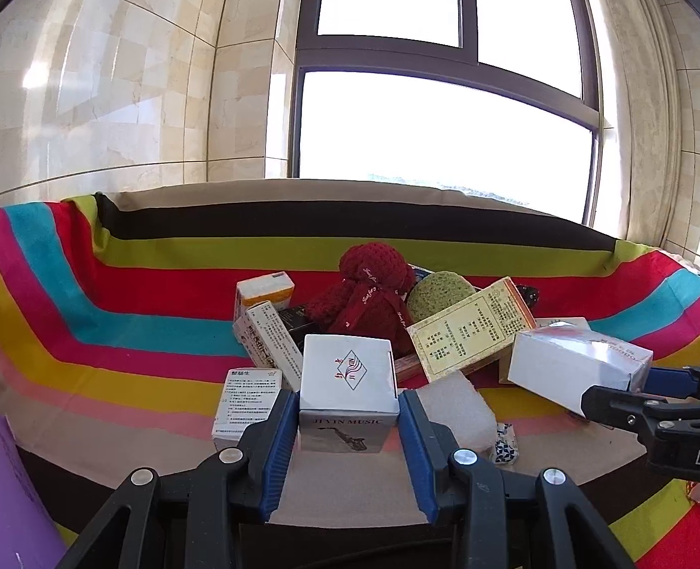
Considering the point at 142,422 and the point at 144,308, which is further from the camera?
the point at 144,308

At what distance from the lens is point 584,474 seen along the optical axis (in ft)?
0.482

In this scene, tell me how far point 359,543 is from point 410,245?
0.975ft

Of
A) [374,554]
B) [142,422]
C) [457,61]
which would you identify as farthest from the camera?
[457,61]

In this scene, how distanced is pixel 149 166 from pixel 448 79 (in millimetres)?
744

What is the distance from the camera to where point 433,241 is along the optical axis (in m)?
0.344

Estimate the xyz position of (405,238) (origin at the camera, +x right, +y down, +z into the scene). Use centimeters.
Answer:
(6.3, -5.3, 34.8)

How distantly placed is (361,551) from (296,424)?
9.0 centimetres

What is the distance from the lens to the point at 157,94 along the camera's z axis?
36.1cm

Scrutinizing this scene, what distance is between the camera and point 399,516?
0.446ft

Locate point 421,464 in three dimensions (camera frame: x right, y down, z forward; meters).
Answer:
(0.020, 0.049, 0.073)

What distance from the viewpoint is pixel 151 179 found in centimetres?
40.7

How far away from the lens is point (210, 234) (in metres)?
0.350

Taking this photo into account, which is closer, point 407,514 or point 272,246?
point 407,514

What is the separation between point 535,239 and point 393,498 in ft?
1.081

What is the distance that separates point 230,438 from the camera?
136mm

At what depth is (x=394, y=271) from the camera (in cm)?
28.0

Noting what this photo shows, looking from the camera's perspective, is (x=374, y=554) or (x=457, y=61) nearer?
(x=374, y=554)

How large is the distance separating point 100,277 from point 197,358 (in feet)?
0.617

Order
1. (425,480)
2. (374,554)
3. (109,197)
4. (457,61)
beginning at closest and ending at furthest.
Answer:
(425,480) → (374,554) → (109,197) → (457,61)

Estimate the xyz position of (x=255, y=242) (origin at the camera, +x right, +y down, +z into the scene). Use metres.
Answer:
(-0.112, -0.052, 0.355)

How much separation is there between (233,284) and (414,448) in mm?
319

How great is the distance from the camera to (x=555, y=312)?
0.329m
